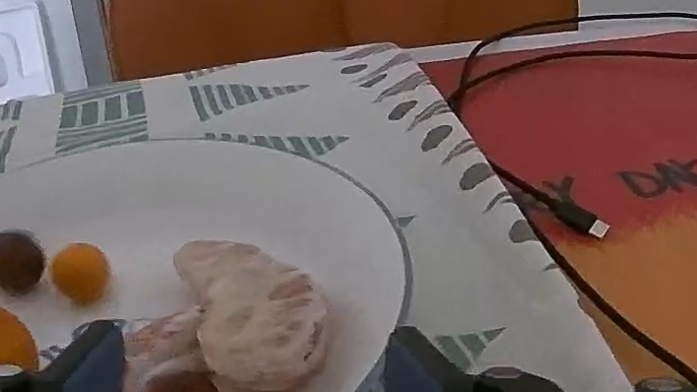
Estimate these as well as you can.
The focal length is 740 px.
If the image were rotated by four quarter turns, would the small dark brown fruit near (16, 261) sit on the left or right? Left
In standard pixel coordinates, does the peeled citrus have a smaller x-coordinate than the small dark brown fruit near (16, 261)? No
